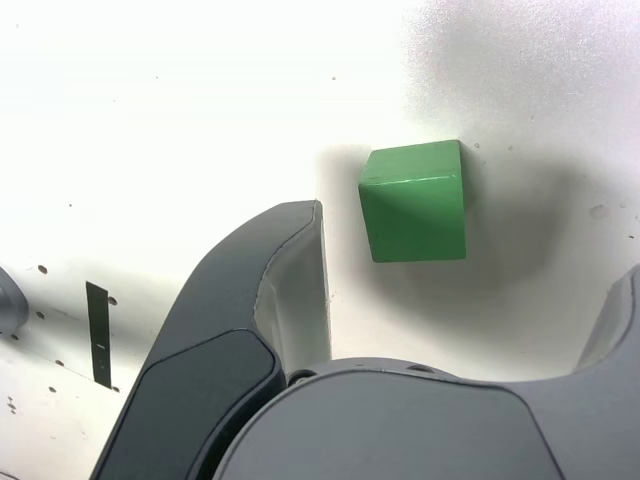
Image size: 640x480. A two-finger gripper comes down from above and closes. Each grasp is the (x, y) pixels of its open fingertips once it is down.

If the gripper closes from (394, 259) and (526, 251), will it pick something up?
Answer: No

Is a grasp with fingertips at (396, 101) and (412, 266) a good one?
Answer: Yes

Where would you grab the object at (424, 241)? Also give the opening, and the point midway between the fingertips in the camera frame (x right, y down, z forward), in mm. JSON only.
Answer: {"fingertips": [[352, 198], [488, 184]], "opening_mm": 63, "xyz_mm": [48, -23, 185]}

